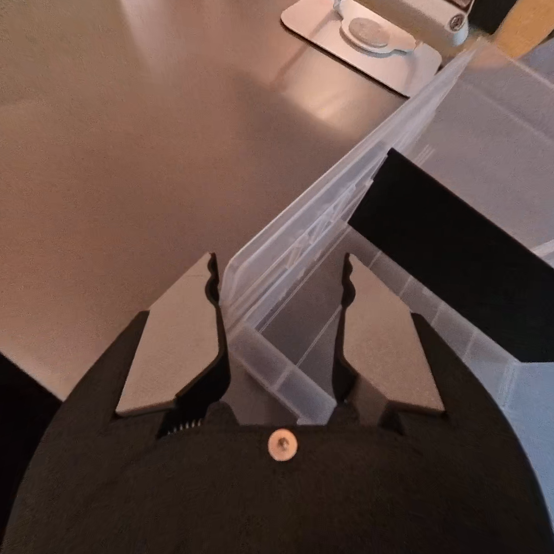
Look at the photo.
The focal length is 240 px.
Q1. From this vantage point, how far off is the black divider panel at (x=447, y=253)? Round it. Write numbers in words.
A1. eighteen centimetres

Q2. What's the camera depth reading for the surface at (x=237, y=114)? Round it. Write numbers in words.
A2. twenty-six centimetres

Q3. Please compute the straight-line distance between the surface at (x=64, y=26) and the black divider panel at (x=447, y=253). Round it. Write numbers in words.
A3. forty-three centimetres

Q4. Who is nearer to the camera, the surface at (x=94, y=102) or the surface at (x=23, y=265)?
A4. the surface at (x=23, y=265)

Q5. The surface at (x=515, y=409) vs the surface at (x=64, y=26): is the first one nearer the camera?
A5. yes

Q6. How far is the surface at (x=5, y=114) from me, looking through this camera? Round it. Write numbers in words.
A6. twenty-one centimetres

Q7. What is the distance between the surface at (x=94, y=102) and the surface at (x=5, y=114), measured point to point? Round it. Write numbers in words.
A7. six centimetres

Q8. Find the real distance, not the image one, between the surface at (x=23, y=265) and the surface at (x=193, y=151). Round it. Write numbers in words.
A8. fifteen centimetres

